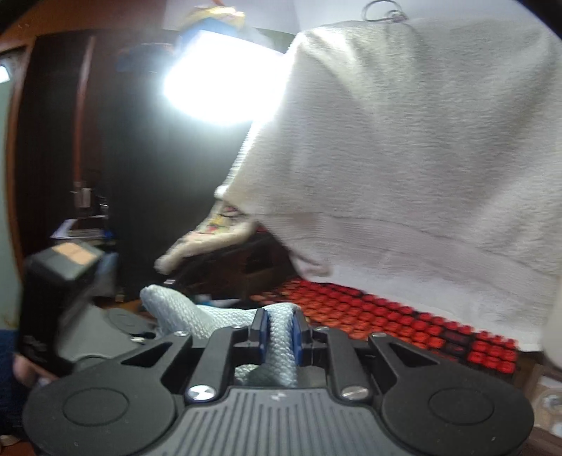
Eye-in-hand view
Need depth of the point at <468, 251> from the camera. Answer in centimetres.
24 cm
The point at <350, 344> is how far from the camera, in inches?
3 in
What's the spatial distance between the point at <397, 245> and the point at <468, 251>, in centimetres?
9 cm
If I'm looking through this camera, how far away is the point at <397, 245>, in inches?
12 in
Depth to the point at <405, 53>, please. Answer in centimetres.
20 cm
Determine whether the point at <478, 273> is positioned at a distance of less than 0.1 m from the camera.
Nope
